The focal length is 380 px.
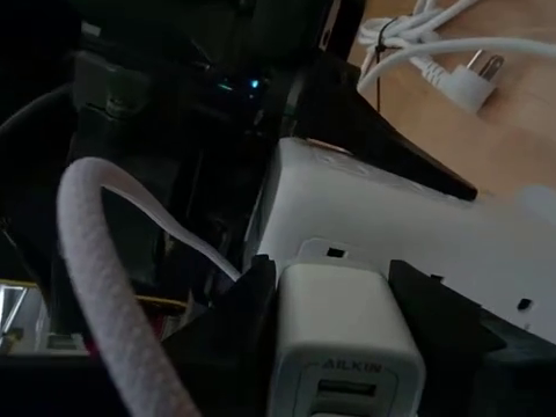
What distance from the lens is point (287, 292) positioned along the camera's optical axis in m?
0.08

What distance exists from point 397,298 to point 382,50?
11.30 inches

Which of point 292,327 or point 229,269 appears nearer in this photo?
point 292,327

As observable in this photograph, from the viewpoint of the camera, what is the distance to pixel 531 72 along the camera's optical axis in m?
0.21

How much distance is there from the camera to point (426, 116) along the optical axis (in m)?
0.28

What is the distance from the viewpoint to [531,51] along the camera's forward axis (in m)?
0.22

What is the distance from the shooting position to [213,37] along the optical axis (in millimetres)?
124

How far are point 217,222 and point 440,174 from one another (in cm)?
8.9

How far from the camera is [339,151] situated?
0.432 feet

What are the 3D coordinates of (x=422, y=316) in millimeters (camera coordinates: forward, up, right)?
(74, -22, 29)

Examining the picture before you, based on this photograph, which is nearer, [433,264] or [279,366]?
[279,366]

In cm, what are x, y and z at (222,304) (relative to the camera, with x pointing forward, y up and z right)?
(7.6, -1.9, -1.1)

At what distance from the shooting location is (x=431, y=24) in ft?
0.92

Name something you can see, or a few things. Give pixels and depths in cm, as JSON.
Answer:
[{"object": "small white charger", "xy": [344, 346], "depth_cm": 6.6}]

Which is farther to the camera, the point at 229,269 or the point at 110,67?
the point at 229,269

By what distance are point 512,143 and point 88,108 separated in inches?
8.73

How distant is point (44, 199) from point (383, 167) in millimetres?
112

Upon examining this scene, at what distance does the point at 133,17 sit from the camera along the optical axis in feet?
0.41
